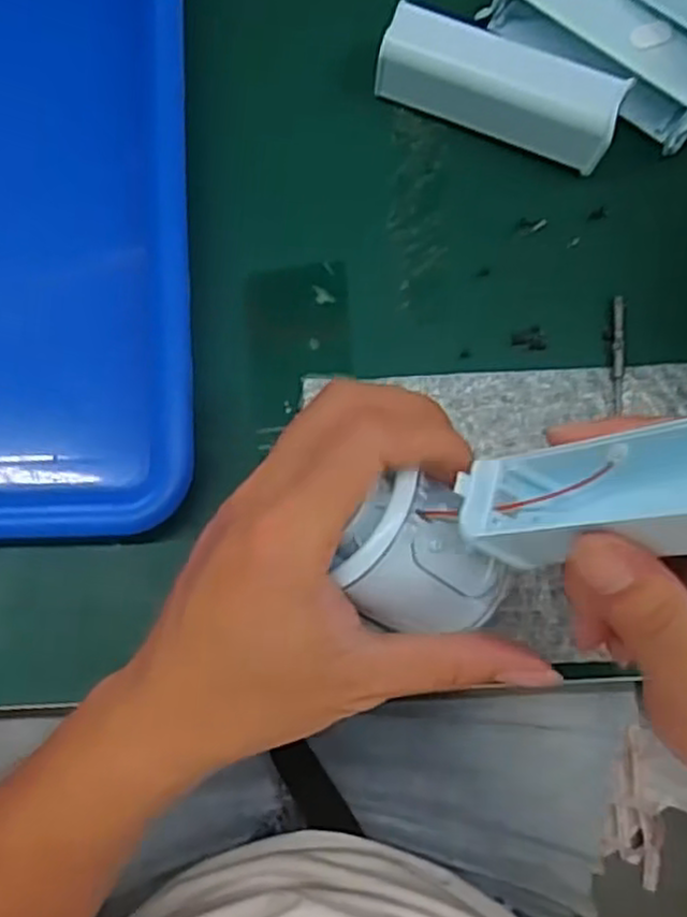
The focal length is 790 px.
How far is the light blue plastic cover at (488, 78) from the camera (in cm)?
32.6
